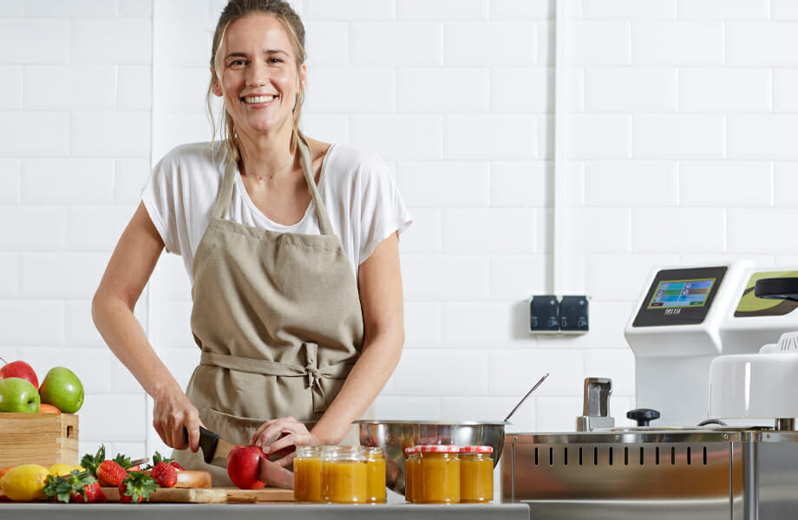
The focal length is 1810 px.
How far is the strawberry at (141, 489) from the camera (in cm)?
238.6
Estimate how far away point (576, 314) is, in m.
3.82
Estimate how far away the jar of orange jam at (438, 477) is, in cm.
238.2
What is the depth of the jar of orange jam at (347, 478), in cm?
236.3
